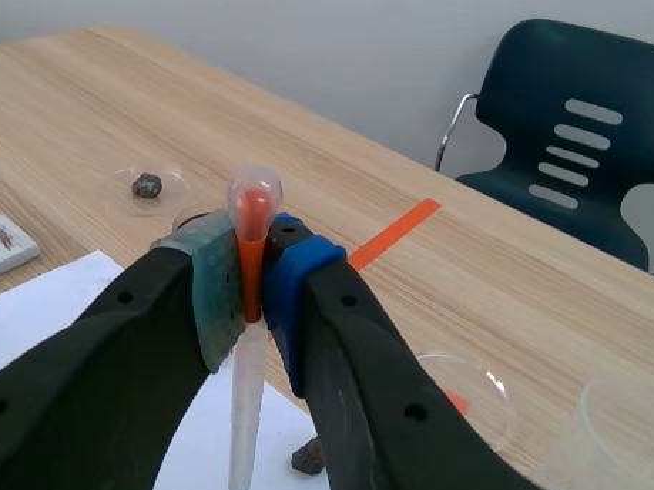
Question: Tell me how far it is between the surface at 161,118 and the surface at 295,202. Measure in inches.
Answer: 9.4

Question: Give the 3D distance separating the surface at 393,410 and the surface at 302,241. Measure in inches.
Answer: 1.8

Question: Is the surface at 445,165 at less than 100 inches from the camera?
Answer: Yes

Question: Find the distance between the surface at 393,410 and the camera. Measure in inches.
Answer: 2.6

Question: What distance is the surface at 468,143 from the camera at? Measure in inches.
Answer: 50.6

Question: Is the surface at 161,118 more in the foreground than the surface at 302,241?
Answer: No

